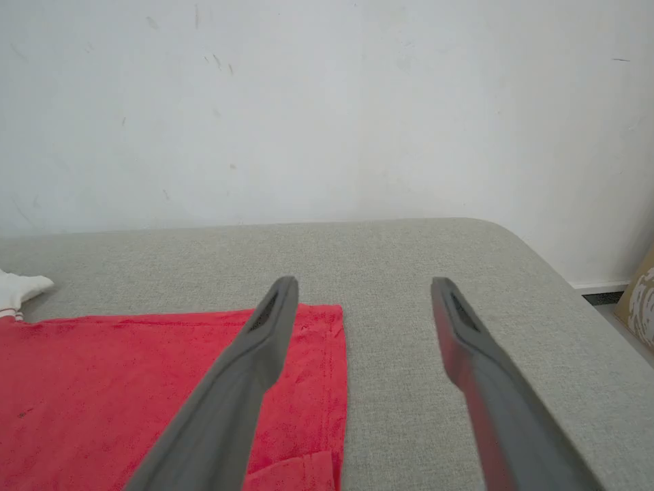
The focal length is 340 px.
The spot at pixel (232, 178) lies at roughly 24 in from the camera.
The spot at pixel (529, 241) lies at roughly 27 in from the camera.
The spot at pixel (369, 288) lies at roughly 13 in from the camera.
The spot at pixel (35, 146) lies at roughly 23 in from the camera.
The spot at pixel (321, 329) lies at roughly 11 in from the camera.
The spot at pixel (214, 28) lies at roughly 20 in from the camera.
